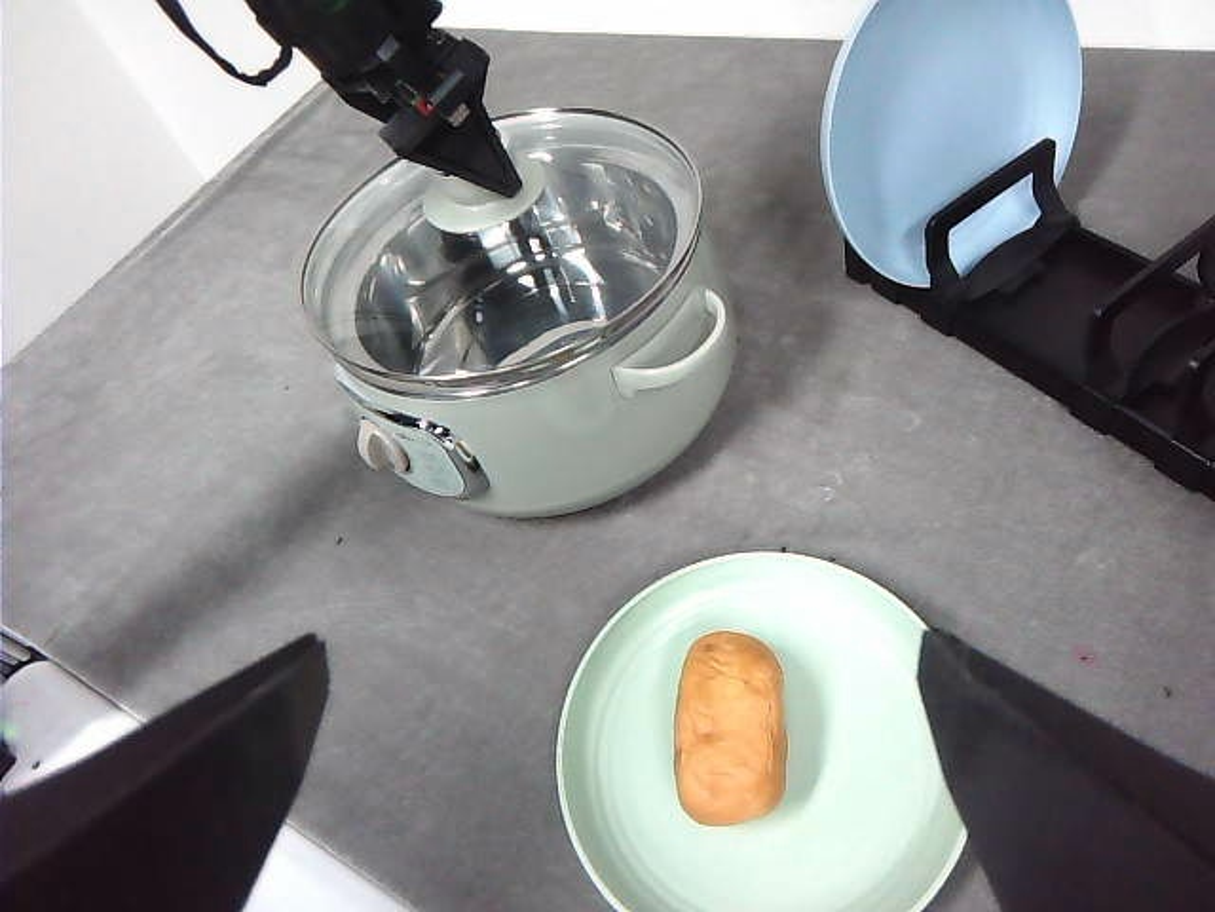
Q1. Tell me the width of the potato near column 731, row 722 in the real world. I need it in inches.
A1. 2.0 inches

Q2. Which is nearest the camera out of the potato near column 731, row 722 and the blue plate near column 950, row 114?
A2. The potato

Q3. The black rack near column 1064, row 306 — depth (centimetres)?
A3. 54.2 centimetres

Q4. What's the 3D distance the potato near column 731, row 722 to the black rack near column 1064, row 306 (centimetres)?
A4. 34.6 centimetres

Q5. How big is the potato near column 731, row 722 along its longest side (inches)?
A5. 3.5 inches

